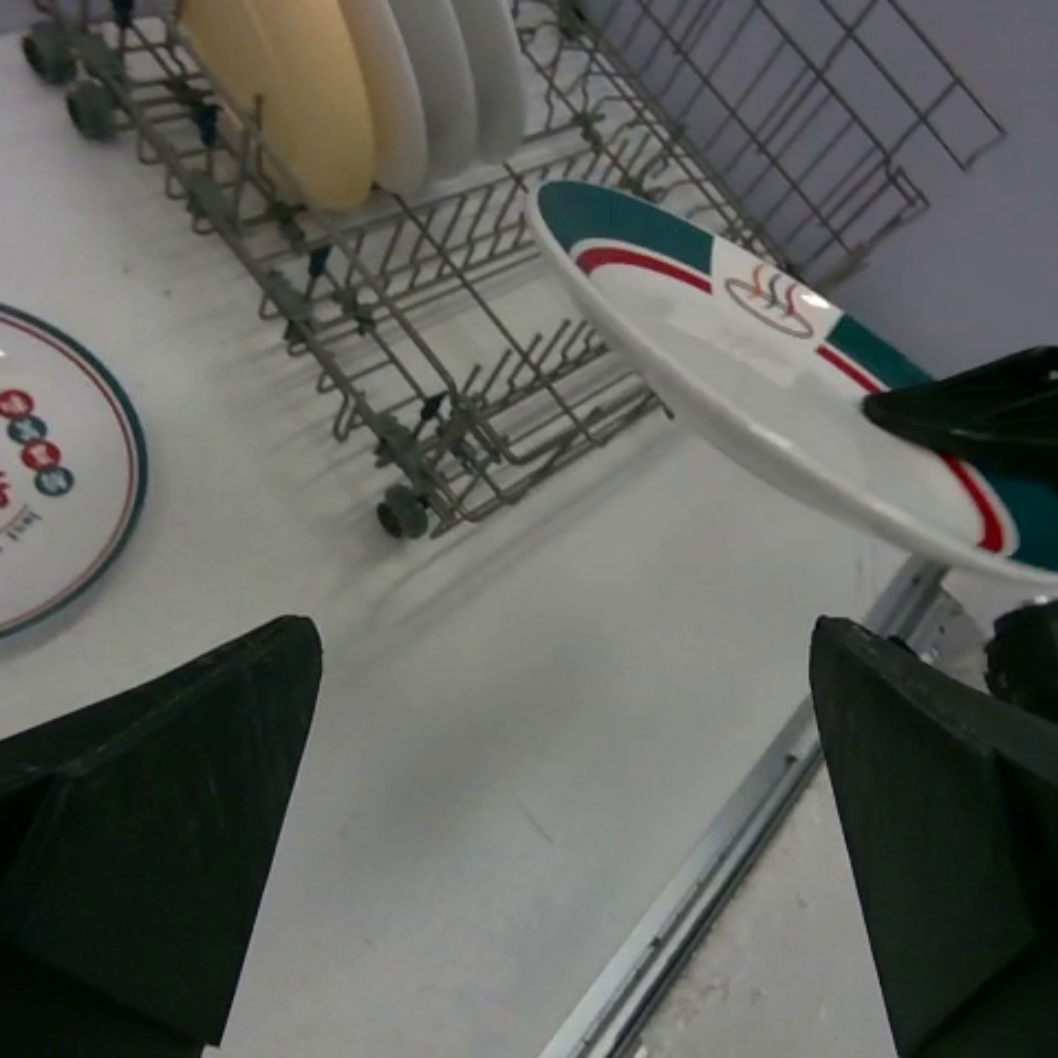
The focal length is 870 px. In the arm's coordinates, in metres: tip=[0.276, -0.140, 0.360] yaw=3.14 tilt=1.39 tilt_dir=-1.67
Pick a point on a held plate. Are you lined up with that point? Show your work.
Held plate: at (787, 375)
Where the gripper would land, going straight down: (260, 866)
Error right in the picture ≈ 0.119 m
Error up in the picture ≈ 0.144 m
Picture right, in the arm's axes = (cos(yaw), sin(yaw)) = (cos(3.14), sin(3.14)) = (-1.000, 0.002)
Picture up, in the arm's axes = (-sin(yaw), cos(yaw)) = (-0.002, -1.000)
Move = error right × picture right + error up × picture up = 0.119 × (-1.000, 0.002) + 0.144 × (-0.002, -1.000) = (-0.119, -0.144) m
New position = tip + move = (0.276, -0.140) + (-0.119, -0.144) = (0.157, -0.284) m
Length of the move = √((-0.119)² + (-0.144)²) = 0.187 m
Lined up (within 0.02 m)? 0.187 ≥ 0.02, so no
